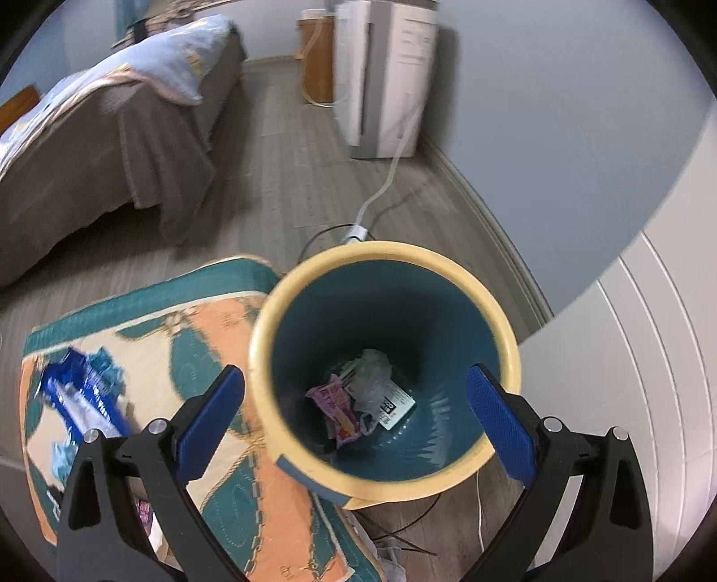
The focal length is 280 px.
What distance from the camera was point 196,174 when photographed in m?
0.64

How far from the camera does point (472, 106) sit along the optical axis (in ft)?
1.89

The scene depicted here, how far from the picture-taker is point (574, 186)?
1.198ft

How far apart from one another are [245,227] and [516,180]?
0.69 metres

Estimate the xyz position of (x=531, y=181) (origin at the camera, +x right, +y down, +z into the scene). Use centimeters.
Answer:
(38.7, -24.4, 47.7)

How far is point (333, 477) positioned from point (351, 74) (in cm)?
92.5

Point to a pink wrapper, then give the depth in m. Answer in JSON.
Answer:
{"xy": [338, 405], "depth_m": 0.417}

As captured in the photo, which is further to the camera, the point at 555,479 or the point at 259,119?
the point at 259,119

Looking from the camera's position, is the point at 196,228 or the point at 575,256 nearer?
the point at 575,256

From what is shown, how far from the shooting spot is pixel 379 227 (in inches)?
27.31

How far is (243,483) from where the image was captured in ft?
0.61

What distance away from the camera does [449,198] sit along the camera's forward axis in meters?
0.79

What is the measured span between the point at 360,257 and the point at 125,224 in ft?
2.95

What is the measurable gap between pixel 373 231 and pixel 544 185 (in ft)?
1.41

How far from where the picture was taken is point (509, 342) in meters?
0.25

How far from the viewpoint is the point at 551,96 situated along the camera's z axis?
32.5 centimetres

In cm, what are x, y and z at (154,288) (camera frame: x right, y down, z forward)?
(-25.2, -0.5, 28.1)
